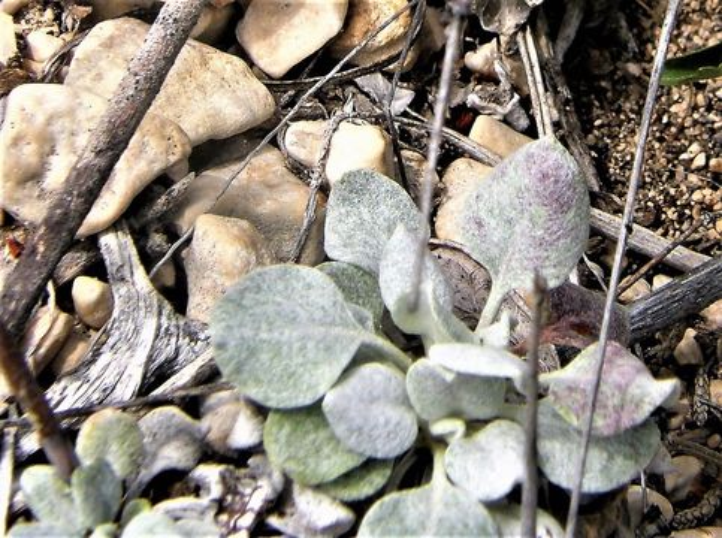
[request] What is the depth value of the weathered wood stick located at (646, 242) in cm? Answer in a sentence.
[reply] It's 28.9cm away.
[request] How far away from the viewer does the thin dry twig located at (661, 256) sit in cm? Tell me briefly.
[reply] 27.1cm, roughly.
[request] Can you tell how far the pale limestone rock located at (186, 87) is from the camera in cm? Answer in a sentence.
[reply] The pale limestone rock located at (186, 87) sits about 26.8cm away.
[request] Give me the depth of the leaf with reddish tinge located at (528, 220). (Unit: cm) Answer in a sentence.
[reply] It's roughly 24.1cm from the lens.
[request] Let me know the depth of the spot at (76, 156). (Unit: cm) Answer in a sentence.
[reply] I'd say 25.2cm.
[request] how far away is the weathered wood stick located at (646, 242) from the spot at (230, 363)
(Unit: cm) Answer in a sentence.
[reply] The distance is about 10.2cm.
